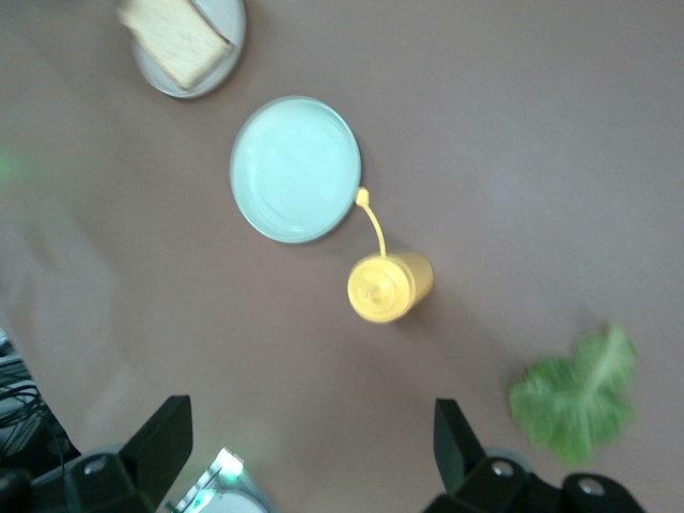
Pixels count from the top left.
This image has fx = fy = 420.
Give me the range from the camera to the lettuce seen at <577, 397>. It's about 46.5 cm away.
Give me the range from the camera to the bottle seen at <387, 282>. It's about 38.8 cm away.
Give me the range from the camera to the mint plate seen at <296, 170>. It's about 59.3 cm away.
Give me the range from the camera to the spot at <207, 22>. It's about 62.9 cm away.
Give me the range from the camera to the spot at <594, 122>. It's about 46.5 cm away.
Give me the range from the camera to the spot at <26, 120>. It's about 81.2 cm away.
